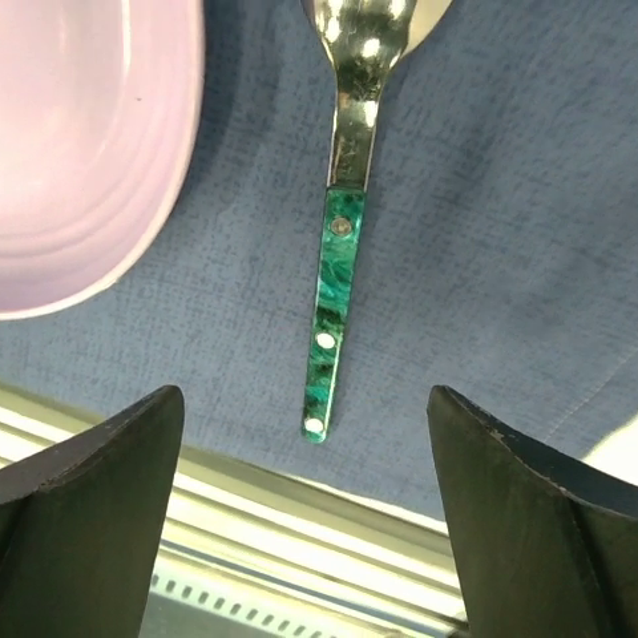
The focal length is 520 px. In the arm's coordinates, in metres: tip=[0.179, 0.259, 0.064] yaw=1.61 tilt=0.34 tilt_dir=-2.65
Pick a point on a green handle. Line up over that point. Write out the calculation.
Green handle: pixel (335, 293)
Where the gripper would land: (324, 317)
Error right in the picture ≈ 0.003 m
Error up in the picture ≈ 0.011 m
Picture right, in the arm's axes = (cos(yaw), sin(yaw)) = (cos(1.61), sin(1.61)) = (-0.039, 0.999)
Picture up, in the arm's axes = (-sin(yaw), cos(yaw)) = (-0.999, -0.039)
Move = error right × picture right + error up × picture up = 0.003 × (-0.039, 0.999) + 0.011 × (-0.999, -0.039) = (-0.011, 0.003) m
Goal = tip + move = (0.179, 0.259) + (-0.011, 0.003) = (0.168, 0.262) m
Distance to move = √((-0.011)² + 0.003²) = 0.011 m
Already lined up (within 0.02 m)? 0.011 < 0.02, so yes
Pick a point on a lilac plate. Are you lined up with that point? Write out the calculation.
Lilac plate: pixel (25, 146)
Where the gripper would land: (324, 317)
Error right in the picture ≈ -0.099 m
Error up in the picture ≈ 0.055 m
Picture right, in the arm's axes = (cos(yaw), sin(yaw)) = (cos(1.61), sin(1.61)) = (-0.039, 0.999)
Picture up, in the arm's axes = (-sin(yaw), cos(yaw)) = (-0.999, -0.039)
Move = error right × picture right + error up × picture up = -0.099 × (-0.039, 0.999) + 0.055 × (-0.999, -0.039) = (-0.051, -0.101) m
Goal = tip + move = (0.179, 0.259) + (-0.051, -0.101) = (0.128, 0.158) m
Distance to move = √((-0.051)² + (-0.101)²) = 0.113 m
Lined up (within 0.02 m)? 0.113 ≥ 0.02, so no
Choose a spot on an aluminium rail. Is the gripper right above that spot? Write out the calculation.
Aluminium rail: pixel (291, 532)
Where the gripper would land: (324, 317)
Error right in the picture ≈ -0.018 m
Error up in the picture ≈ -0.148 m
Picture right, in the arm's axes = (cos(yaw), sin(yaw)) = (cos(1.61), sin(1.61)) = (-0.039, 0.999)
Picture up, in the arm's axes = (-sin(yaw), cos(yaw)) = (-0.999, -0.039)
Move = error right × picture right + error up × picture up = -0.018 × (-0.039, 0.999) + (-0.148) × (-0.999, -0.039) = (0.149, -0.012) m
Goal = tip + move = (0.179, 0.259) + (0.149, -0.012) = (0.328, 0.247) m
Distance to move = √(0.149² + (-0.012)²) = 0.149 m
Lined up (within 0.02 m)? 0.149 ≥ 0.02, so no
